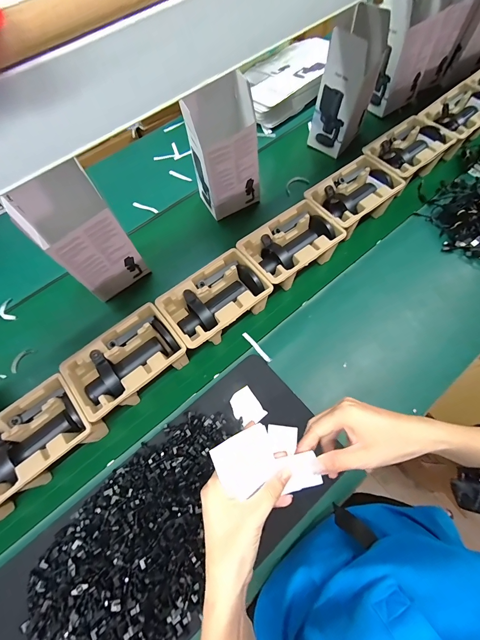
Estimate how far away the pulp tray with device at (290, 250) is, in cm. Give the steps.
Edge pixels: (261, 269), (331, 218)
Actual span ≈ 21.9 cm
Apparent span = √((331 - 261)² + (269 - 218)²) = 87 px
Focal length ≈ 290 px
Distance from the camera = focal length × actual span / apparent span = 290 × 21.9 / 87 = 73.0 cm
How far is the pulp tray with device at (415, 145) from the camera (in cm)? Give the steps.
Edge pixels: (362, 151), (457, 138)
Actual span ≈ 27.2 cm
Apparent span = √((457 - 362)² + (151 - 138)²) = 96 px
Distance from the camera = focal length × actual span / apparent span = 290 × 27.2 / 96 = 82.2 cm
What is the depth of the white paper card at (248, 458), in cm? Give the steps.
Edge pixels: (218, 479), (273, 450)
Actual span ≈ 6.3 cm
Apparent span = √((273 - 218)² + (479 - 450)²) = 62 px
Distance from the camera = focal length × actual span / apparent span = 290 × 6.3 / 62 = 29.5 cm
